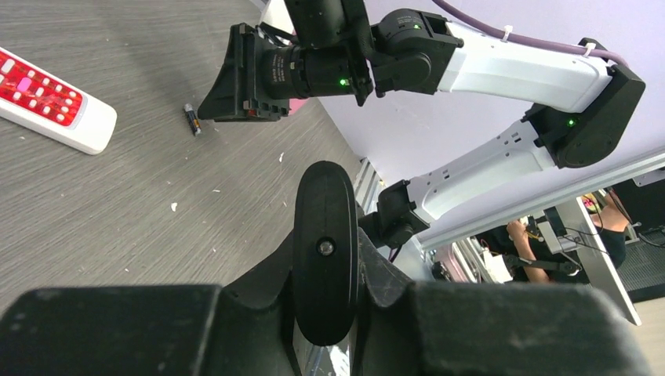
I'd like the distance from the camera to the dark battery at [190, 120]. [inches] It's roughly 16.5 in from the lens.
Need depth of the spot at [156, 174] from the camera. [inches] 13.8 in from the camera.
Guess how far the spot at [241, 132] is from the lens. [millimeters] Maybe 498 mm.
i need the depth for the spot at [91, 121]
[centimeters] Approximately 29.9 cm.
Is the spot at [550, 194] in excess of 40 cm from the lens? Yes.
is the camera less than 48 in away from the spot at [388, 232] Yes.
